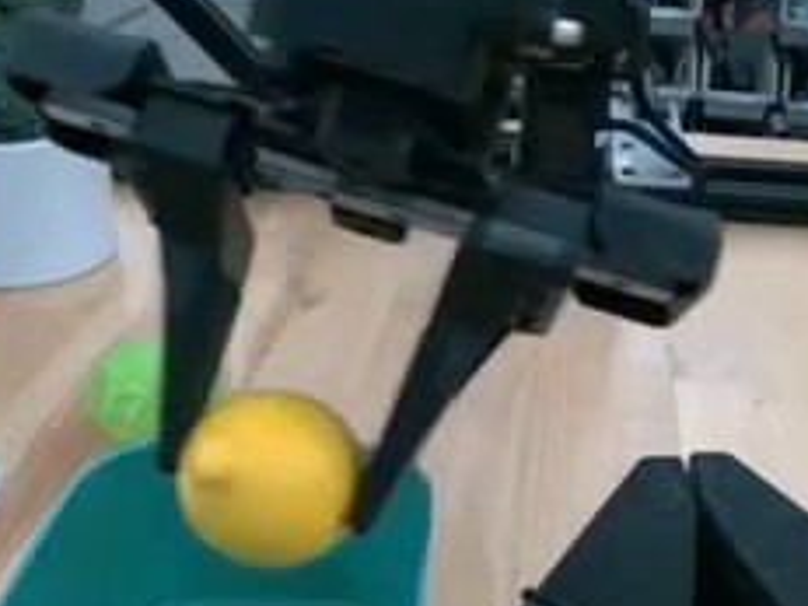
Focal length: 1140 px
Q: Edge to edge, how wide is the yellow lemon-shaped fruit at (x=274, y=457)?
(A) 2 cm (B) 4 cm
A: B
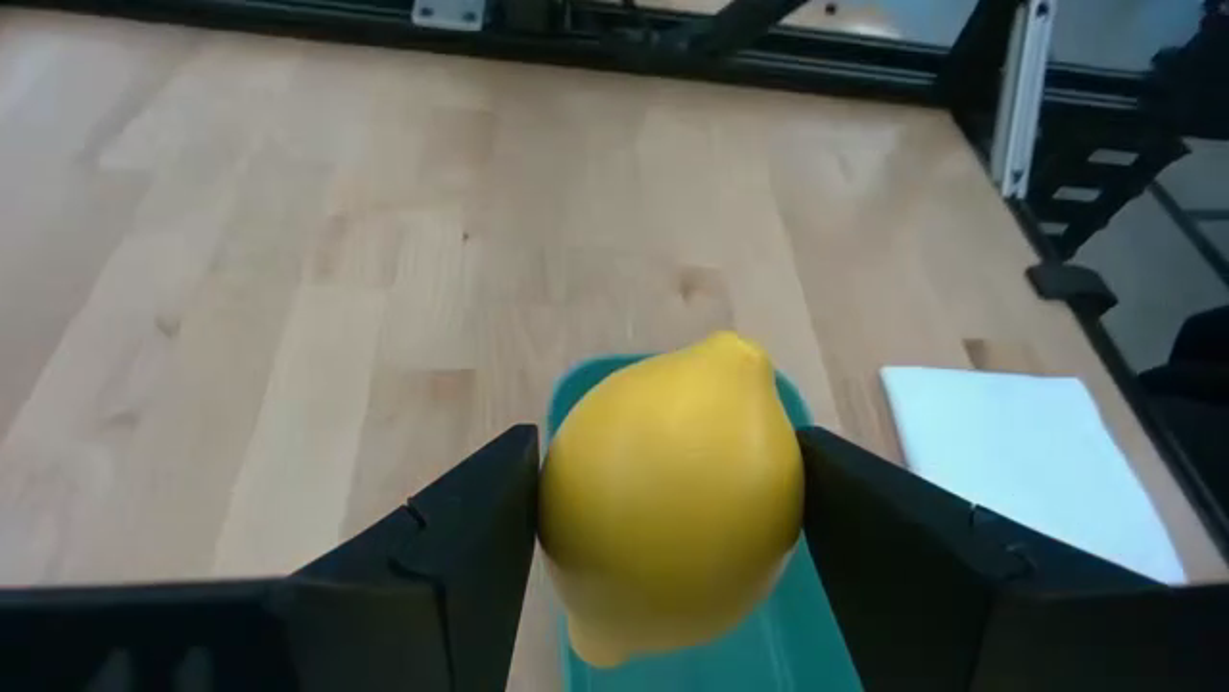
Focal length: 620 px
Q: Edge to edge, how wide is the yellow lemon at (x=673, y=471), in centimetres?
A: 4 cm
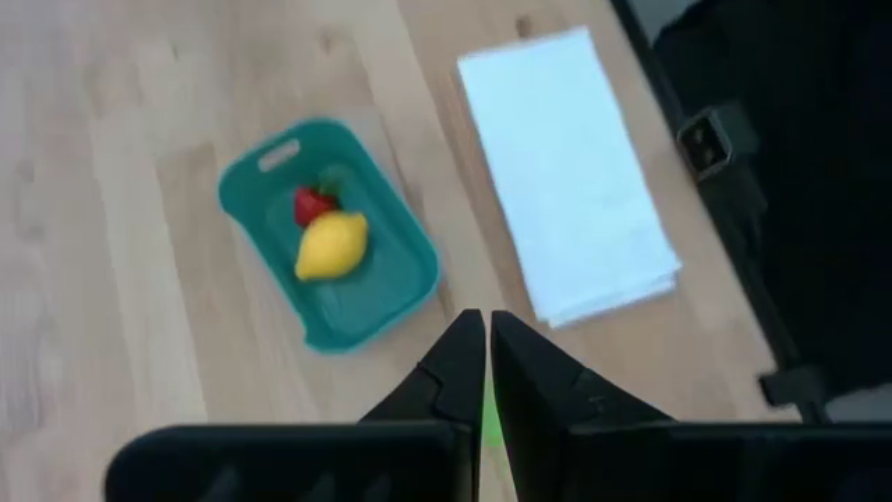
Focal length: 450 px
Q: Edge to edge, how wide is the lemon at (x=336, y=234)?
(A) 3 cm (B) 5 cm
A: B
